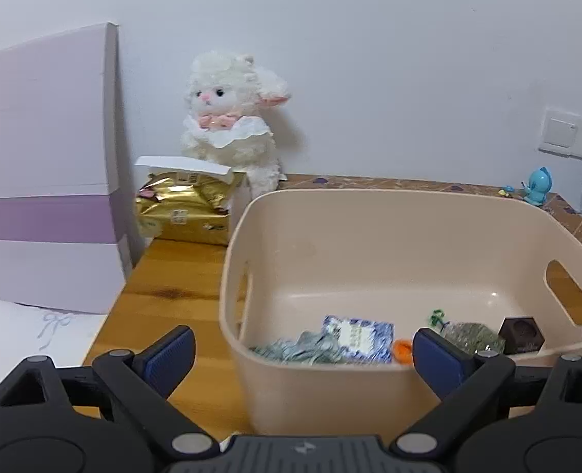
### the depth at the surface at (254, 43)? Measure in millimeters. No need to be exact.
575

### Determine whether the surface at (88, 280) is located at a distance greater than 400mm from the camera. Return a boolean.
true

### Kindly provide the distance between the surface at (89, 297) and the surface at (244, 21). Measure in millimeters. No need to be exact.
595

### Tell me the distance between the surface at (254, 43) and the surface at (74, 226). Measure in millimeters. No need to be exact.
457

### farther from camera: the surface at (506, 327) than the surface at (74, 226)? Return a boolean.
false

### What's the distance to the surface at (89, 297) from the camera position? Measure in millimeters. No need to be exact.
699

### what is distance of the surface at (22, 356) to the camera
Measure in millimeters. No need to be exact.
607

